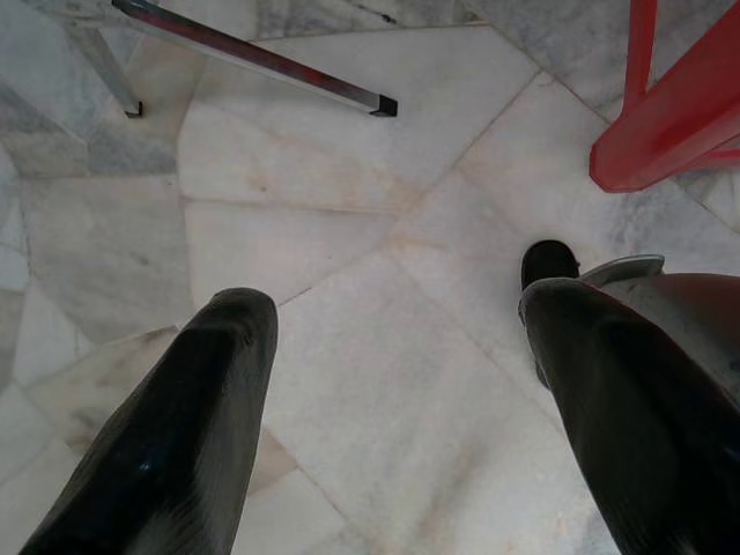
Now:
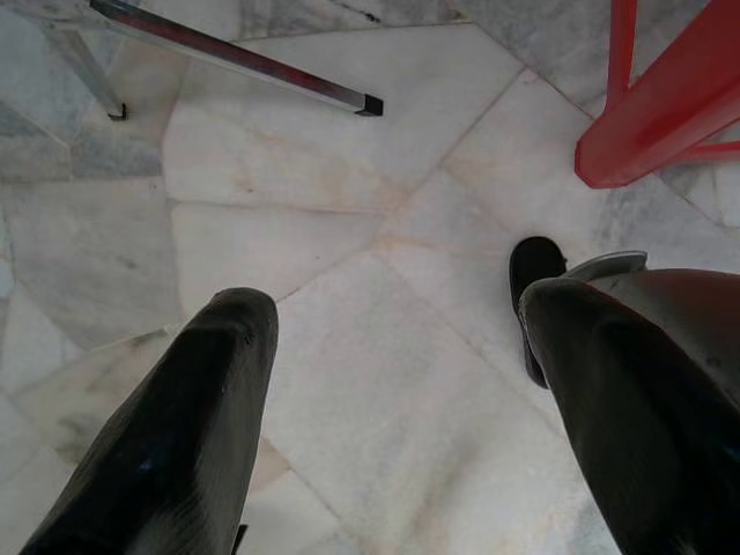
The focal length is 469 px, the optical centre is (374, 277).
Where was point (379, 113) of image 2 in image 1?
[393, 114]
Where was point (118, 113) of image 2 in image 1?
[135, 111]
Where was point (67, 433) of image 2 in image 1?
[78, 426]
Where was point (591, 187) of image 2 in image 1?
[606, 191]
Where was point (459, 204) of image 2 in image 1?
[472, 206]
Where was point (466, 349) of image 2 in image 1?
[476, 352]
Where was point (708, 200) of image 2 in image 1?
[725, 206]
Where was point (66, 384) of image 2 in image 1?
[78, 378]
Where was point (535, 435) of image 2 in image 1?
[545, 440]
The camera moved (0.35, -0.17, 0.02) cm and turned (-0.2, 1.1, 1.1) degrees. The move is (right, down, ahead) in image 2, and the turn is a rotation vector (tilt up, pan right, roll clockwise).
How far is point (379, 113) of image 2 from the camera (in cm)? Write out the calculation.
Match in image 1: (393, 114)
Lens distortion: small
Corrected for the turn = (393, 114) rotated by (0.2, -1.1, -1.1) degrees = (381, 112)
Shift in x = 381 - 379 = 2 px, too small to triangulate
Depth ≈ 64.6 cm
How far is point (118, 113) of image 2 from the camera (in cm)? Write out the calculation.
Match in image 1: (135, 111)
Lens distortion: small
Corrected for the turn = (135, 111) rotated by (0.2, -1.1, -1.1) degrees = (120, 112)
Shift in x = 120 - 118 = 2 px, too small to triangulate
Depth ≈ 70.5 cm
